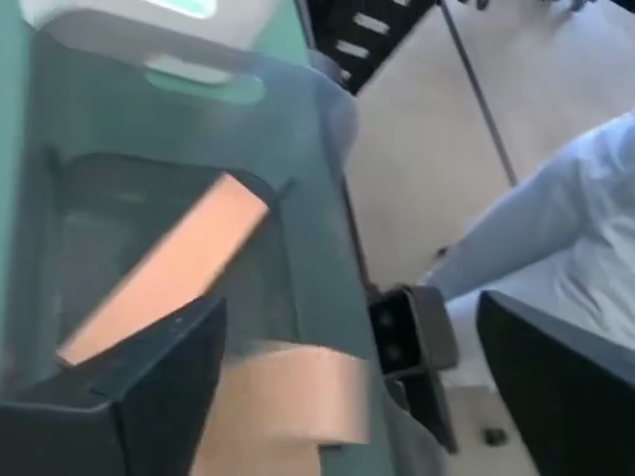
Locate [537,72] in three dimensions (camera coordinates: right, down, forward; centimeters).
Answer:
(126.8, -95.6, 246.9)

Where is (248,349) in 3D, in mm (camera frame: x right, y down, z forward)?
(-34, 55, 212)

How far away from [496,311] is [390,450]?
0.142m

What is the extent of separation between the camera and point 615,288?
0.478 m

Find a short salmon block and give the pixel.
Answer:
(290,396)

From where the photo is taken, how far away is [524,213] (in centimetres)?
61.0

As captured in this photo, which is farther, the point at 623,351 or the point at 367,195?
the point at 367,195

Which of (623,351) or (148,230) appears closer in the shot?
(623,351)

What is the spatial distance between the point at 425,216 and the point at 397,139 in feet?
1.068

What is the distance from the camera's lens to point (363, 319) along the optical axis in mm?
248

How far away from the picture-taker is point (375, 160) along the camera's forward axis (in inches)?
60.01

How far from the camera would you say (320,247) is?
253 mm

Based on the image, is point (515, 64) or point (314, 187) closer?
point (314, 187)

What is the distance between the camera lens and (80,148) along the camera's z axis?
0.694 ft

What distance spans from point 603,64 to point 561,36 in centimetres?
35.4

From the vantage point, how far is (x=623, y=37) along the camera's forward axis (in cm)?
313.2

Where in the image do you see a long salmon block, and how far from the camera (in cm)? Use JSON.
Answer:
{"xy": [167, 270], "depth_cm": 20.1}

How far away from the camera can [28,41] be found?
221mm
